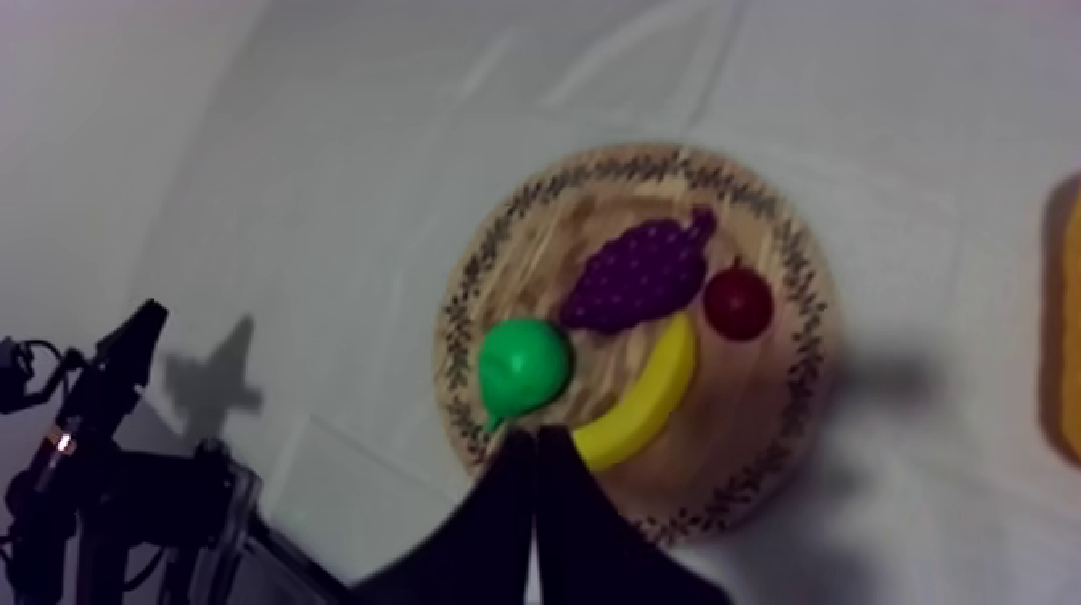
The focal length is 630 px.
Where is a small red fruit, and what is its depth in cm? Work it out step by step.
Pixel: (740, 301)
Endpoints: (712, 278), (764, 330)
Size in pixels = √((764 - 712)² + (330 - 278)²) = 74 px
Physical size ≈ 4.9 cm
Depth = focal length · physical size / size in pixels = 630 · 4.9 / 74 = 41.7 cm
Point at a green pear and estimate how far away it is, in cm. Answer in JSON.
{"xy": [523, 369], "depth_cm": 42.9}
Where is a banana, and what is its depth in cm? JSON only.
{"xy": [639, 403], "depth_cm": 40.2}
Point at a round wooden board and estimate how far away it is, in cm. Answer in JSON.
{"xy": [772, 469], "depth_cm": 38.1}
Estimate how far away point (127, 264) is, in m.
0.795
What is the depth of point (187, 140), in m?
0.811
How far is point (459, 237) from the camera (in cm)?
54.5
